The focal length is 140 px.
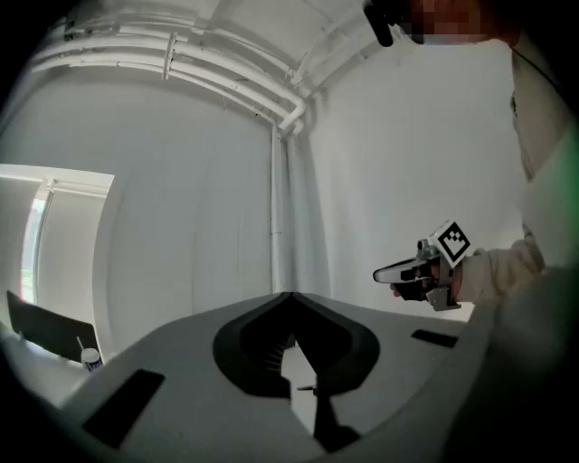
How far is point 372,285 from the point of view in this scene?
88.6 cm

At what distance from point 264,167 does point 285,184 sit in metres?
0.252

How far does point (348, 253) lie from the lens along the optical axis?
106.0 centimetres

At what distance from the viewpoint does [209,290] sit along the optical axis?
2.246 feet

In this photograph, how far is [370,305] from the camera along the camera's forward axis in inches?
34.04

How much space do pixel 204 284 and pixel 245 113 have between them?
63.69 inches

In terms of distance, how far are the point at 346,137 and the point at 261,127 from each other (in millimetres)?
900

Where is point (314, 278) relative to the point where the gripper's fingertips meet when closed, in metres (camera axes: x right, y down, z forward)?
(0.214, 0.415, 1.148)

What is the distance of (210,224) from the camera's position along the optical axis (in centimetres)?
77.3

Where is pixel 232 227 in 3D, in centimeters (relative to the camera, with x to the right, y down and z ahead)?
(-38.6, -1.9, 86.3)

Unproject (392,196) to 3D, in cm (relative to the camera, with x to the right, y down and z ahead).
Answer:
(75.0, -25.1, 86.5)

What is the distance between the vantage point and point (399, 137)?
82.8cm

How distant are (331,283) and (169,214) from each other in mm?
1293

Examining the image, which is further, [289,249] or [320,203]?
[320,203]

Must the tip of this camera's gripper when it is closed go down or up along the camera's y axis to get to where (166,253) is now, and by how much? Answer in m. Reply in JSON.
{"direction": "down", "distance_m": 0.073}

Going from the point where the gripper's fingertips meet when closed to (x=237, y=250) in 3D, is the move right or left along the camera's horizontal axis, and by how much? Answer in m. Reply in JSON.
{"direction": "left", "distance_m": 0.359}

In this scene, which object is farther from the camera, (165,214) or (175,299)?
(165,214)

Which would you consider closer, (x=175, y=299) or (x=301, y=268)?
(x=175, y=299)

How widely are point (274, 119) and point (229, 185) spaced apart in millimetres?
1036

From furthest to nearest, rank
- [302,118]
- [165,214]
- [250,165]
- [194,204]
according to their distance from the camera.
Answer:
[302,118] → [250,165] → [194,204] → [165,214]

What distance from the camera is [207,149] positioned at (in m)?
0.839

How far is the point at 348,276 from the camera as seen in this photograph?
1031mm

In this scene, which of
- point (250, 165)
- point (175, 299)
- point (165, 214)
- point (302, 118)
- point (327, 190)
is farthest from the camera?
point (302, 118)

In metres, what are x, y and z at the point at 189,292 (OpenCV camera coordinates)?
(-0.562, 0.345, 0.613)

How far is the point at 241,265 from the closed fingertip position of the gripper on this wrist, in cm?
82.4

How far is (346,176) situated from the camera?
3.775ft

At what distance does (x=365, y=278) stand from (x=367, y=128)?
4.431 feet
